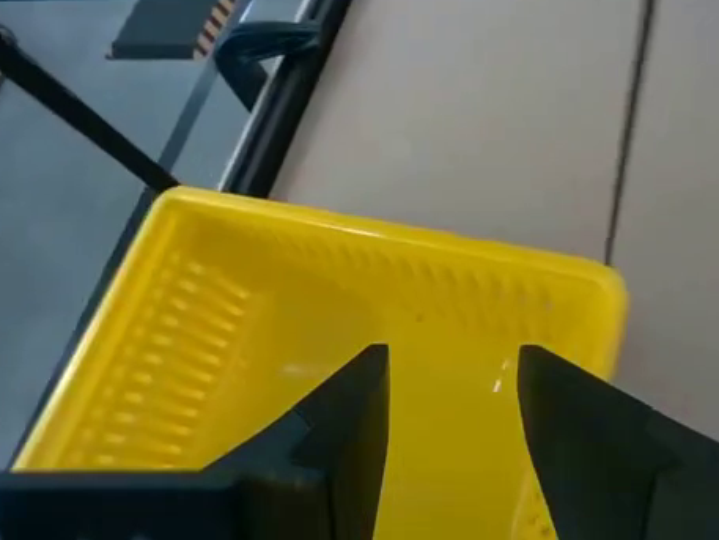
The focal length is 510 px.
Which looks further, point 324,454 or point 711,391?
point 711,391

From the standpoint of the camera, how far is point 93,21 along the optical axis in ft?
6.92

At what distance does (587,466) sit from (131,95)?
2.02 m

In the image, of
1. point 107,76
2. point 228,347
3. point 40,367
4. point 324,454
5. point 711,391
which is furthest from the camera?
point 107,76

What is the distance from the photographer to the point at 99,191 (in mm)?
1671

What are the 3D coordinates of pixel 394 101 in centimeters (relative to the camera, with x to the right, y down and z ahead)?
(2.2, -10.4, 31.7)

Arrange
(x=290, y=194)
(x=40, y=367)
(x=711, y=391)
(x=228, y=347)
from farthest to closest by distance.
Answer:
(x=40, y=367), (x=290, y=194), (x=228, y=347), (x=711, y=391)

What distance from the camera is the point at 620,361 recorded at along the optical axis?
0.692 feet

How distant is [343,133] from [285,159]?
42mm

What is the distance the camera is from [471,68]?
11.96 inches

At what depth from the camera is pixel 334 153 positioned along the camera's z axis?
1.047ft

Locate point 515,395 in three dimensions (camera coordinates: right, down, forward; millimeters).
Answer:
(68, 55, 215)

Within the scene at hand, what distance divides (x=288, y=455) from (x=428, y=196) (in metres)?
0.23

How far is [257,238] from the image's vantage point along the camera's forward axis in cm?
22.5

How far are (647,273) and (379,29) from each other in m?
0.24

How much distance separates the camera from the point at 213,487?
0.116ft

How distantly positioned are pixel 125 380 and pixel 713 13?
1.117 feet

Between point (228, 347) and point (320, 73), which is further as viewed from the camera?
point (320, 73)

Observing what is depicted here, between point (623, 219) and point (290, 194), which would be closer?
point (623, 219)

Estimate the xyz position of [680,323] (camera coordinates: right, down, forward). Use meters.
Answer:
(0.139, 0.023, 0.207)

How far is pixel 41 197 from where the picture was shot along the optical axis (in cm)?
176.5

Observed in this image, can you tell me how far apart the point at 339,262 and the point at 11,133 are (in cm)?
222.4

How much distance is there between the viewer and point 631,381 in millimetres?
206
